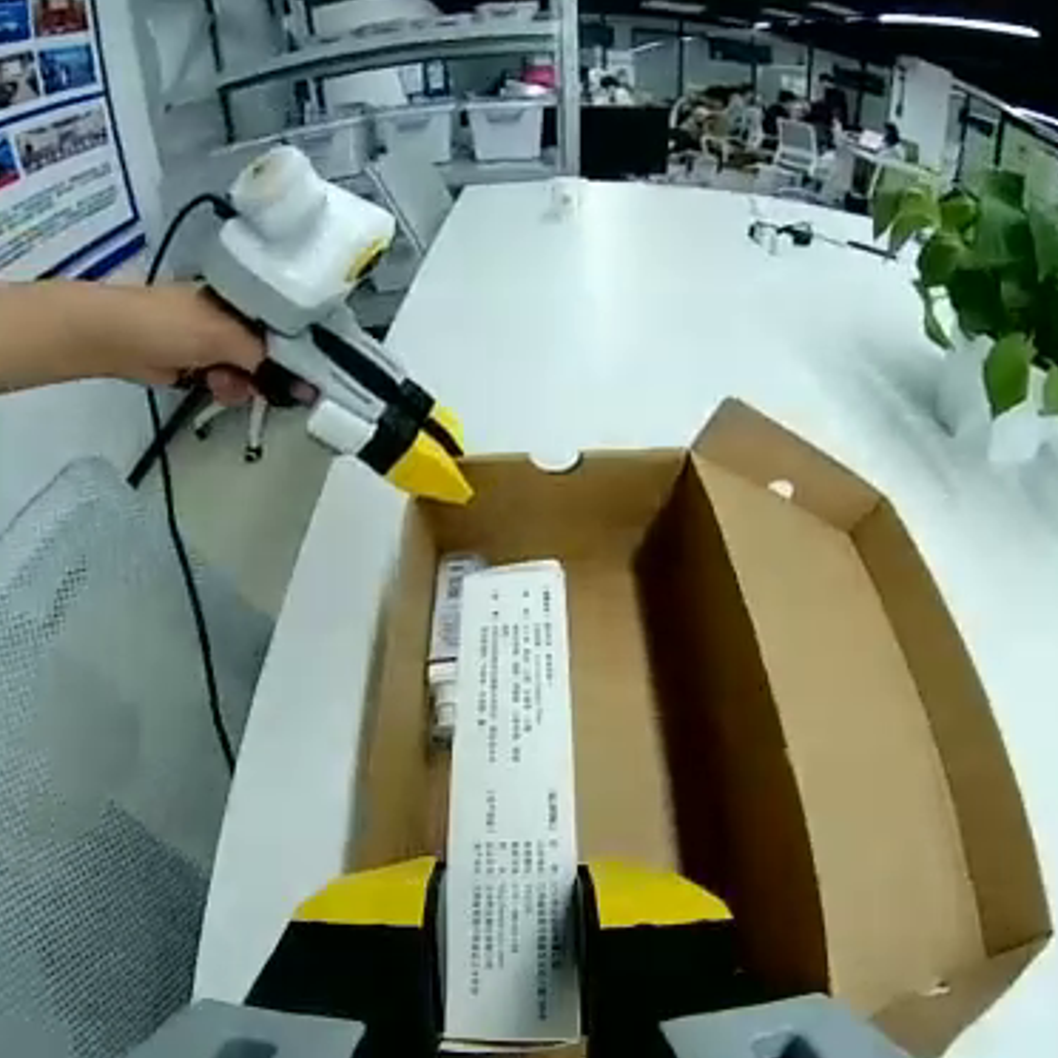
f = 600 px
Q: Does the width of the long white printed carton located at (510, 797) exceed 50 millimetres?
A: no
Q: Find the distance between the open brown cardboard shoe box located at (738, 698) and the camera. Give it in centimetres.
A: Measured from the camera, the open brown cardboard shoe box located at (738, 698) is 25.0 centimetres away.
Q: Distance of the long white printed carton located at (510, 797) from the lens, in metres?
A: From the lens, the long white printed carton located at (510, 797) is about 0.122 metres away.
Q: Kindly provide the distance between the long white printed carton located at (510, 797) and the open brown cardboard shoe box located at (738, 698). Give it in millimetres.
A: The 3D distance between the long white printed carton located at (510, 797) and the open brown cardboard shoe box located at (738, 698) comes to 163 millimetres.
